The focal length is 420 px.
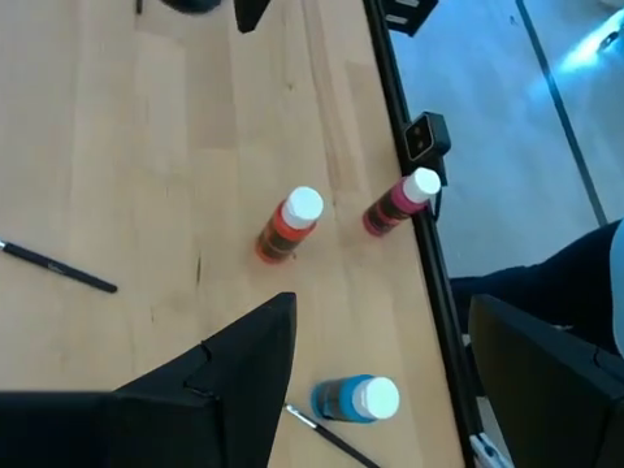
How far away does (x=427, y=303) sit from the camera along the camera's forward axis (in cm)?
43.8

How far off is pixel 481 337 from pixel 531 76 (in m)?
2.53

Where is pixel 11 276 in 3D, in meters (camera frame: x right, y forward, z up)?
(-0.221, 0.324, -0.031)

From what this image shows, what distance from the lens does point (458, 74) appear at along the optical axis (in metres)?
1.94

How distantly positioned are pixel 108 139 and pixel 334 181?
0.712 feet

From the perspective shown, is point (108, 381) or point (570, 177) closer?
point (108, 381)

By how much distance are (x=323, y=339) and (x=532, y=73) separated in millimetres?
2366

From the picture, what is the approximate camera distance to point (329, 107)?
48.8 cm

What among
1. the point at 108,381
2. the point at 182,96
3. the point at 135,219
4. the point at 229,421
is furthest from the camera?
the point at 182,96

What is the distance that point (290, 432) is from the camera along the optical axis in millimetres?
348

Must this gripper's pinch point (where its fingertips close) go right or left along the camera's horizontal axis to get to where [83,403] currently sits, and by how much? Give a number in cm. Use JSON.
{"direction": "left", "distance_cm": 3.7}

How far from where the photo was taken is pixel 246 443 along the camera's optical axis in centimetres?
7.1

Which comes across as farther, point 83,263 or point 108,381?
point 83,263

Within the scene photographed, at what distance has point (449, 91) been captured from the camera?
187.5cm

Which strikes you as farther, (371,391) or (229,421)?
(371,391)

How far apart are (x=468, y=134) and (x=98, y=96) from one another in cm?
170.5

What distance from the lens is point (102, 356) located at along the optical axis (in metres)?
0.32

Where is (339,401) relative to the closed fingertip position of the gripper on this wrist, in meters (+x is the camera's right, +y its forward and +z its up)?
(0.003, 0.200, -0.103)

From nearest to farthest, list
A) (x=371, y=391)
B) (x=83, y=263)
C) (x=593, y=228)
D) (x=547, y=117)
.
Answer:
(x=371, y=391)
(x=83, y=263)
(x=593, y=228)
(x=547, y=117)

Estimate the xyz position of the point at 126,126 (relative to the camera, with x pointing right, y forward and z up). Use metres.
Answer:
(-0.168, 0.396, 0.098)

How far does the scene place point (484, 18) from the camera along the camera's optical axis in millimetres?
2213

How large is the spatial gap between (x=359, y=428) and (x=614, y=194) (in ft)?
7.57

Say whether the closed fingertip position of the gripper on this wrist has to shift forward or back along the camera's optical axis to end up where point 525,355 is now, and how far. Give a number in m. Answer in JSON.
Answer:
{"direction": "back", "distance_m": 0.033}

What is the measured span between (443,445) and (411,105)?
157.4 centimetres

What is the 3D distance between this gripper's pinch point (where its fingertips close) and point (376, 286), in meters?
0.32

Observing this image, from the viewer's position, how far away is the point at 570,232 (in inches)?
72.21

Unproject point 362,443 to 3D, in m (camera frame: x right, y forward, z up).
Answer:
(0.044, 0.363, -0.184)
